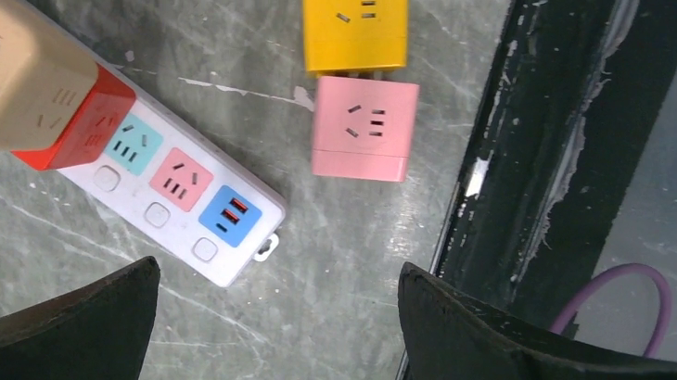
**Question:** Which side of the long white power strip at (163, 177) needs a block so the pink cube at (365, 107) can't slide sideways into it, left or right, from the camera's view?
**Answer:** right

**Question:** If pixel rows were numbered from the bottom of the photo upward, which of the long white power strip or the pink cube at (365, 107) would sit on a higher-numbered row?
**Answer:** the pink cube

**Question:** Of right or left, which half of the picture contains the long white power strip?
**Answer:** left

